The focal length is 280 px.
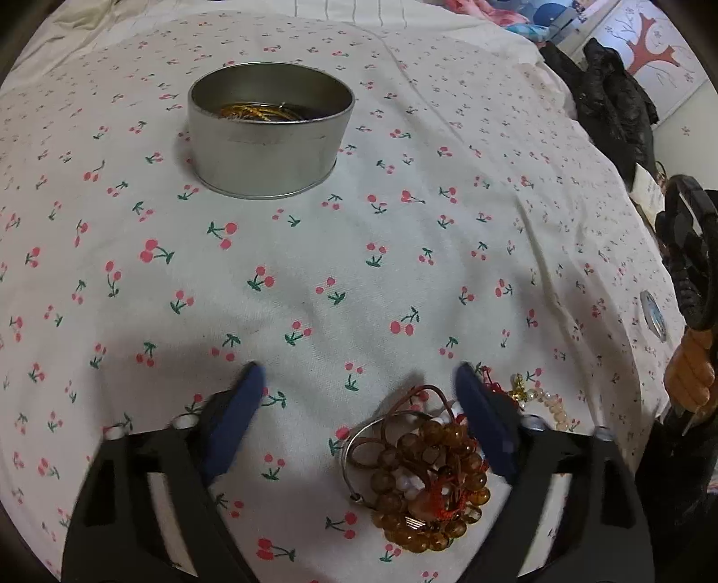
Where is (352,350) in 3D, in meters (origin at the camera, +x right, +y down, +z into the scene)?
(-0.002, 0.027, 0.125)

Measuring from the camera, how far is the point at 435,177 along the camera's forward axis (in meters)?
0.191

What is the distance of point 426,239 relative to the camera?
0.161m

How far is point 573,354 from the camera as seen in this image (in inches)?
6.70

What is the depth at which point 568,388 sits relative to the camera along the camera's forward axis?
0.160 meters

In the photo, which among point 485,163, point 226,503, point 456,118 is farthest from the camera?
point 456,118

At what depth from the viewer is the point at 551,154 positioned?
0.285 meters

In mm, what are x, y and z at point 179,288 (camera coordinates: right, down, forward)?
(-81, -2, 107)

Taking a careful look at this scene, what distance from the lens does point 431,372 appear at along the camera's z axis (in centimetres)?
13.6

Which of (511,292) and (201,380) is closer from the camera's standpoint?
(201,380)

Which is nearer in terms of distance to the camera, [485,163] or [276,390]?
[276,390]

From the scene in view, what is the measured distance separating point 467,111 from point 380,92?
0.111 m

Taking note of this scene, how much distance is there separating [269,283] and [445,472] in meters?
0.120

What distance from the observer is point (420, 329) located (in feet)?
0.457

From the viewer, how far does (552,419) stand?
0.489ft

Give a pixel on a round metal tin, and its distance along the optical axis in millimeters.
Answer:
[268,147], 112 millimeters

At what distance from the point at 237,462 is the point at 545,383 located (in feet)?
0.652

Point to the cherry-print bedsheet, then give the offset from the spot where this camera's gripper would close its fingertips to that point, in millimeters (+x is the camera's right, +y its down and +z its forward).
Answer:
(404,269), offset (26, -47, 17)

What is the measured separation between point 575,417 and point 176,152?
341mm
